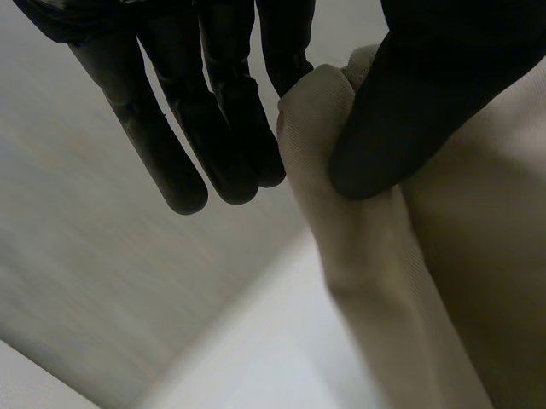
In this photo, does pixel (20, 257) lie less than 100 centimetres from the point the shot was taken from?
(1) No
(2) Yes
2
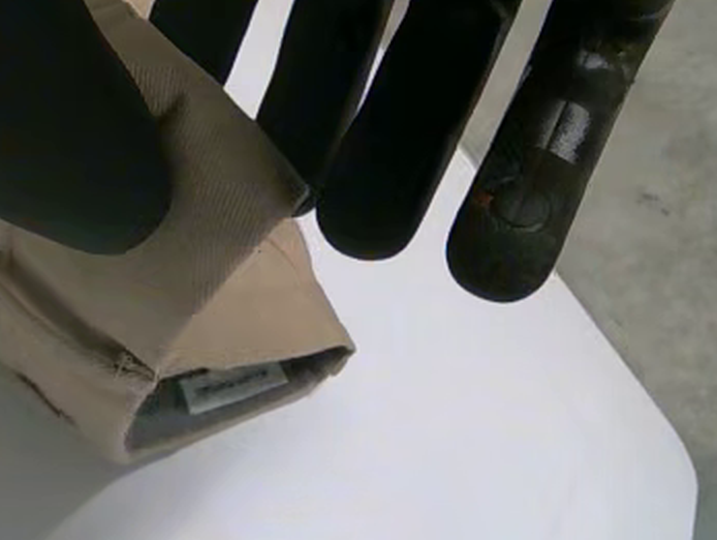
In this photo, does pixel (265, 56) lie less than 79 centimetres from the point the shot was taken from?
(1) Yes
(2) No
1
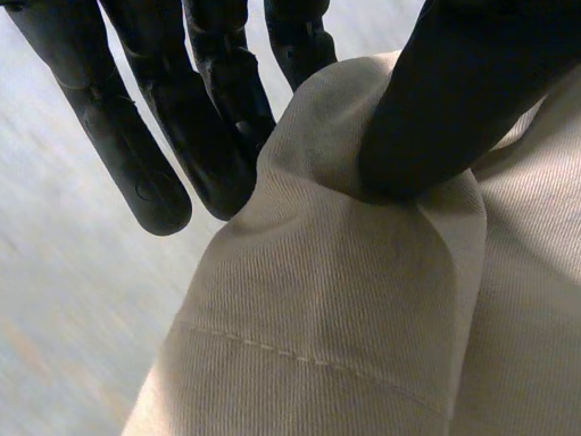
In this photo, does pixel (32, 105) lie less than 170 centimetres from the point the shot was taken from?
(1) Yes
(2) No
1
